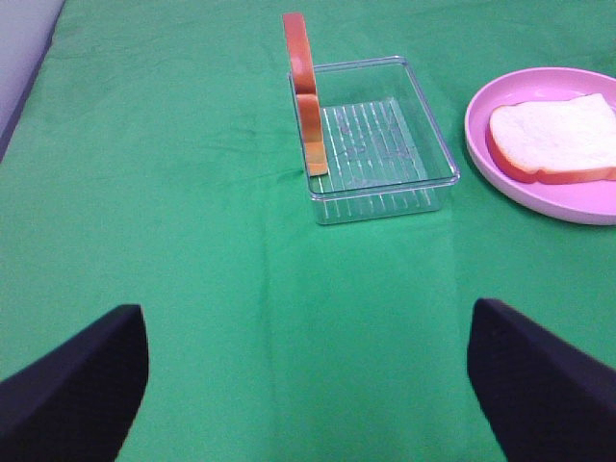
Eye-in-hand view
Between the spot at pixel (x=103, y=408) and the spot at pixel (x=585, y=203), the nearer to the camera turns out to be the spot at pixel (x=103, y=408).
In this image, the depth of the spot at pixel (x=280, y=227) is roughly 44.7 centimeters.
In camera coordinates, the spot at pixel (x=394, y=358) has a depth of 36.3 centimeters.
